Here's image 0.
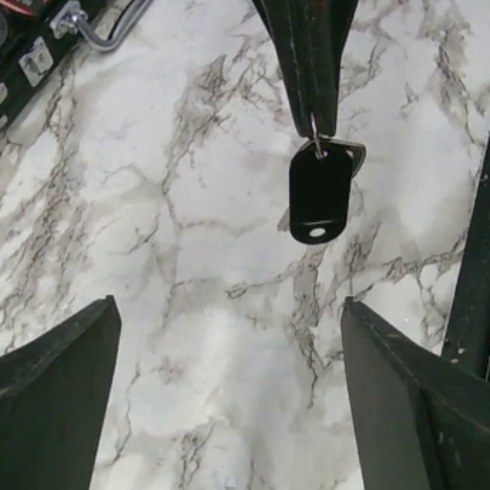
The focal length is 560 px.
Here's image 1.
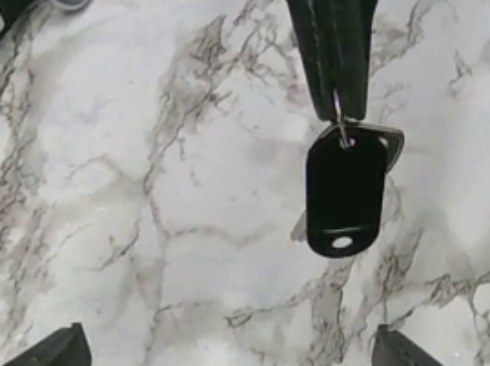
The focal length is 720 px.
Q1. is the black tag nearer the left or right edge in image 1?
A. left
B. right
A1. B

